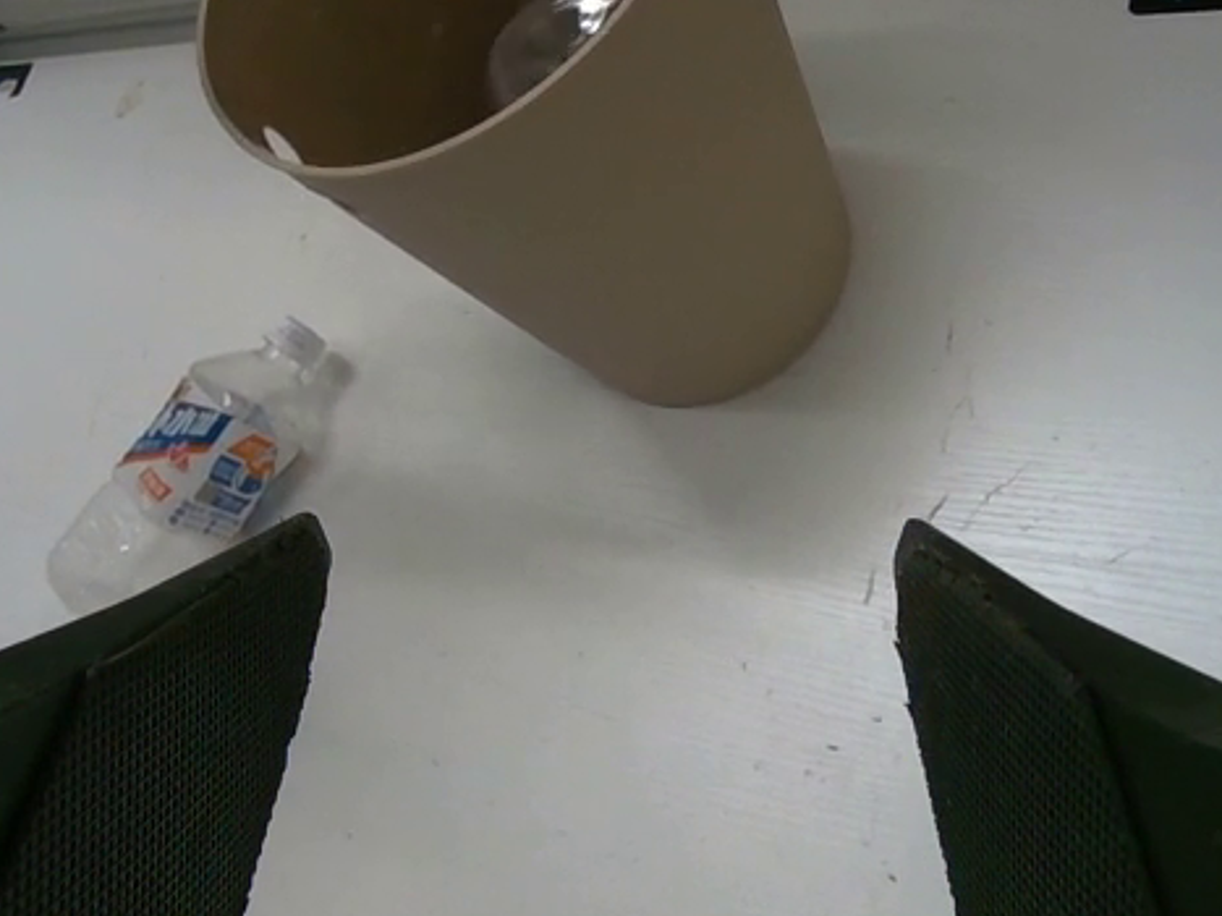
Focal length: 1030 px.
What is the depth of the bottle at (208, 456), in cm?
59.4
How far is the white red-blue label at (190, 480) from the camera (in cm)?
55.6
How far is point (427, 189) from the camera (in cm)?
30.1
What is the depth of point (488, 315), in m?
0.584
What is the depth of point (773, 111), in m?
0.372
